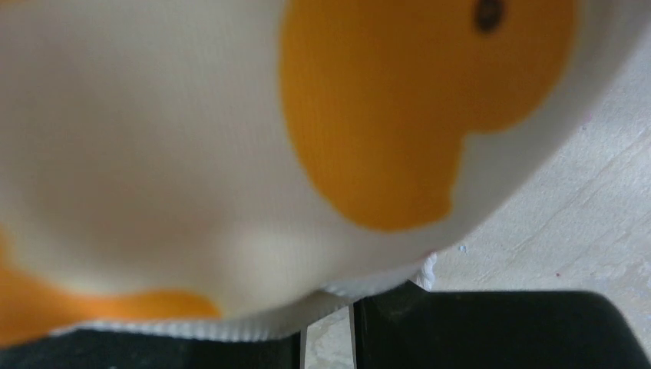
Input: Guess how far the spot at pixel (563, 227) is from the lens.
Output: 14.1 centimeters
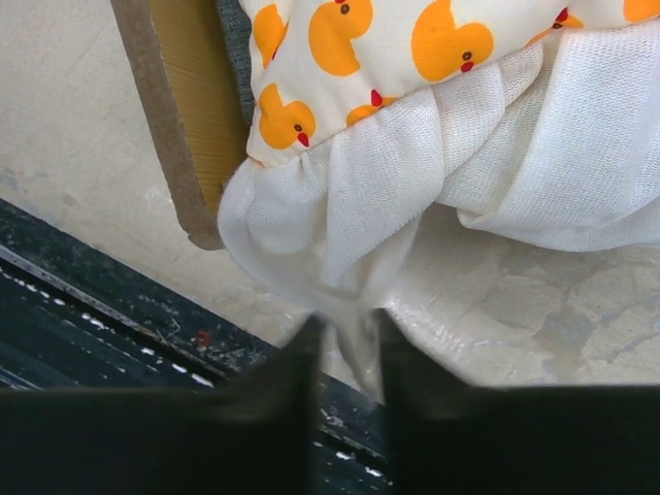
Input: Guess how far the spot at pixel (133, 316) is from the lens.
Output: 26.1 centimeters
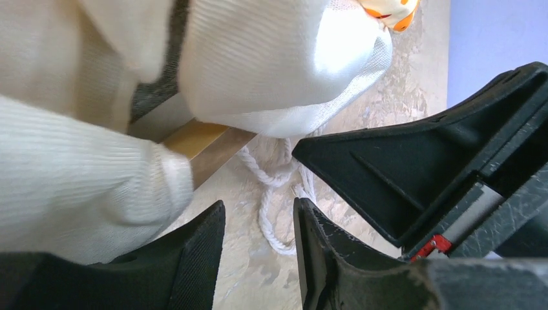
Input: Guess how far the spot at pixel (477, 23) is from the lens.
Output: 48.3 centimeters
